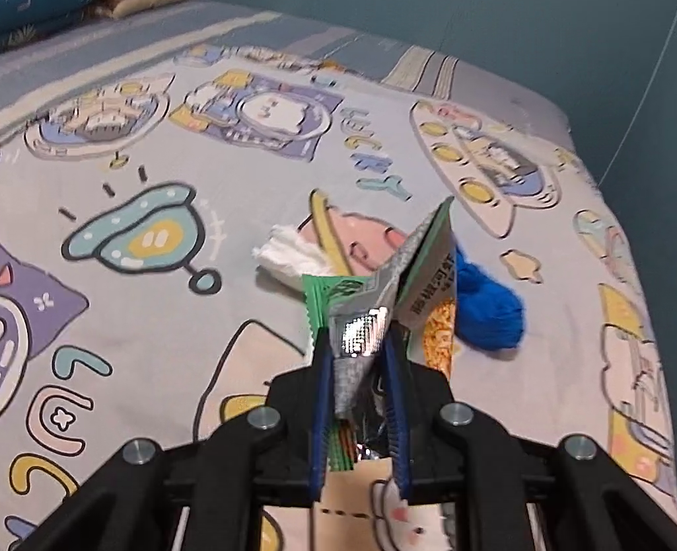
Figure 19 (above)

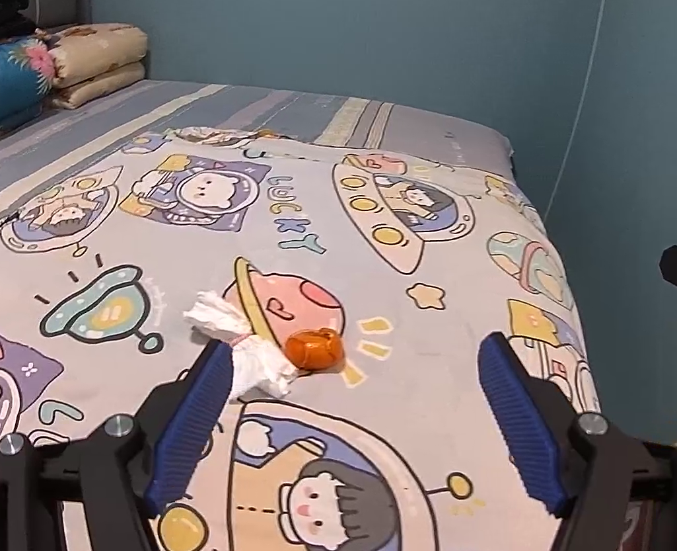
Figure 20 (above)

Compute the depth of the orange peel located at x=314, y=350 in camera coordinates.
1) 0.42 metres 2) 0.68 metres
1
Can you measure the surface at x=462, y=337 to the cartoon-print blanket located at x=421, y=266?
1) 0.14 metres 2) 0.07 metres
1
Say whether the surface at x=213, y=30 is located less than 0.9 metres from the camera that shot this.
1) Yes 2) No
2
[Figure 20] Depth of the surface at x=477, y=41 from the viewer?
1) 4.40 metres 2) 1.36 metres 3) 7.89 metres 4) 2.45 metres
2
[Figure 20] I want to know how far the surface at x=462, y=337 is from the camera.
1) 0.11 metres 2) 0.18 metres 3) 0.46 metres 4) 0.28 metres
3
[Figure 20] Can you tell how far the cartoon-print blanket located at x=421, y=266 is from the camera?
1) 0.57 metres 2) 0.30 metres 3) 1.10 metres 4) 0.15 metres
1
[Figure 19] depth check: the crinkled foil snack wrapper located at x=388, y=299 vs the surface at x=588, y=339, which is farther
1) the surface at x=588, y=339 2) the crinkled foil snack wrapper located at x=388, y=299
1
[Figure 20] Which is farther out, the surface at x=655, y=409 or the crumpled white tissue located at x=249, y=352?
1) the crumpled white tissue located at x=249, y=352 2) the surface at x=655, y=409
2
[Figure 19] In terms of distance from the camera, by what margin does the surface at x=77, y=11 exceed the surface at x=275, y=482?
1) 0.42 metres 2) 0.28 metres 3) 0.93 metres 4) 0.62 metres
3
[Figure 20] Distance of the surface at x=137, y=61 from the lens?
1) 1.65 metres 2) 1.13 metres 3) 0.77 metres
1
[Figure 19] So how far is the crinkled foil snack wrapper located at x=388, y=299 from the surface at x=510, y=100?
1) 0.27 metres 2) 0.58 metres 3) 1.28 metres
3
